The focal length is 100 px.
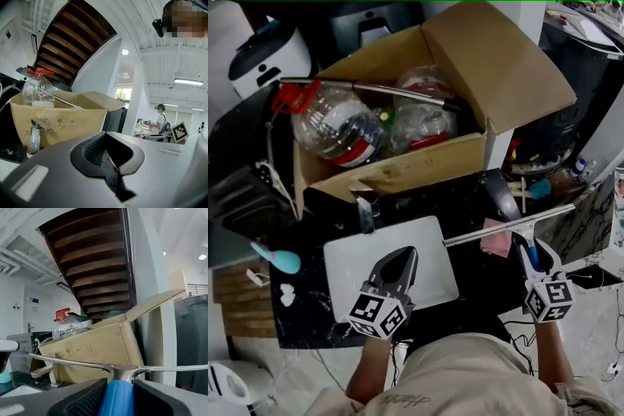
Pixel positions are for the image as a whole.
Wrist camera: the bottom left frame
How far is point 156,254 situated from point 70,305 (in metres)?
3.848

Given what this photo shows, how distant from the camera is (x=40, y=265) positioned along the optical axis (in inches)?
80.41

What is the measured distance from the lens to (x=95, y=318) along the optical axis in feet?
8.886

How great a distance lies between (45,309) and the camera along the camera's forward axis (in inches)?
114.45

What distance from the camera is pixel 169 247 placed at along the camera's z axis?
4306 mm

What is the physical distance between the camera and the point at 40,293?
2.795 meters

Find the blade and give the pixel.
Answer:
(127, 366)

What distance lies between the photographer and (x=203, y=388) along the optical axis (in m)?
0.357

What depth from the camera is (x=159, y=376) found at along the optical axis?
1.767 ft

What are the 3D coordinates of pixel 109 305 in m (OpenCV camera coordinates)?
(0.141, -0.178, 2.452)

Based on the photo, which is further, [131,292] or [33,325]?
[33,325]

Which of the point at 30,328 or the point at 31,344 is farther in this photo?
the point at 30,328

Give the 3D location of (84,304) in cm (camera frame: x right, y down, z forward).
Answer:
(-47.0, -19.2, 242.6)

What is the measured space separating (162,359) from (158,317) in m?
0.285

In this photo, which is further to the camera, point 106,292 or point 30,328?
point 30,328

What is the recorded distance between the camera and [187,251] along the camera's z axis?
4164 millimetres

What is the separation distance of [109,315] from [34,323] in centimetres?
222.2

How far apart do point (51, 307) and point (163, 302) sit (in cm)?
342.2
